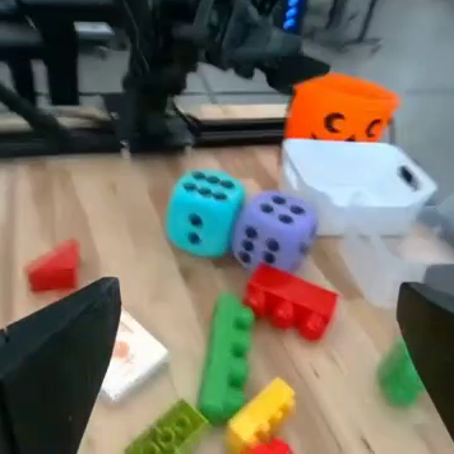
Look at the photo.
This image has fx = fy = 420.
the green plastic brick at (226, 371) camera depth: 14.4 inches
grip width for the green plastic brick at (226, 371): 1.5 inches
